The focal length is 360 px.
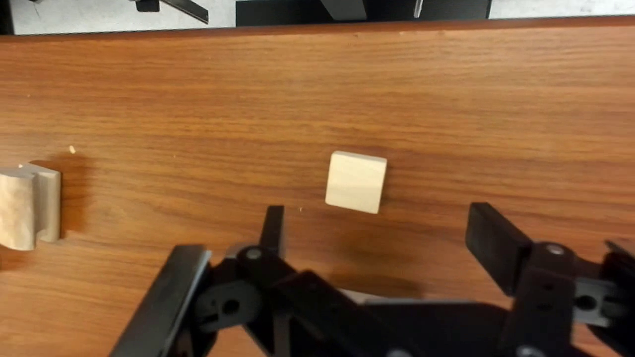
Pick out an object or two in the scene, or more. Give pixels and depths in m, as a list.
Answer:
- small flat wooden block (355, 184): 0.215 m

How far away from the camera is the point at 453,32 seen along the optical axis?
0.198 m

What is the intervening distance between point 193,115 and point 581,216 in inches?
9.45

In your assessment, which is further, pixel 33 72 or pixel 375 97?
pixel 33 72

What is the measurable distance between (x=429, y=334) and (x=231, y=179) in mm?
182

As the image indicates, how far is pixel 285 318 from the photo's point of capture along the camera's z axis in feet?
0.308

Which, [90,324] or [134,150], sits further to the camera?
[90,324]

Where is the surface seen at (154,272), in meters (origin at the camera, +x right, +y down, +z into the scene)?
(-0.123, 0.069, 0.273)

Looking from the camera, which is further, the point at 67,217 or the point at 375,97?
the point at 67,217

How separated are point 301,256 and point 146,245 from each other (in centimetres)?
11.9

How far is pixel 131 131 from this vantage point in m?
0.254

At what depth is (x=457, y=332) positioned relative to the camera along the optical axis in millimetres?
87

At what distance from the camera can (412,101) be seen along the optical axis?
20.9 centimetres

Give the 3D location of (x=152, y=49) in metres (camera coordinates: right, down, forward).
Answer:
(-0.108, -0.085, 0.238)

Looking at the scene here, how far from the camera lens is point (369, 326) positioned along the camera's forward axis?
0.077m

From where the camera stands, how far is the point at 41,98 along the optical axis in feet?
0.868

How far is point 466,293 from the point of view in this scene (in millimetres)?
225

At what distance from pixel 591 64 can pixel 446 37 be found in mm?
74
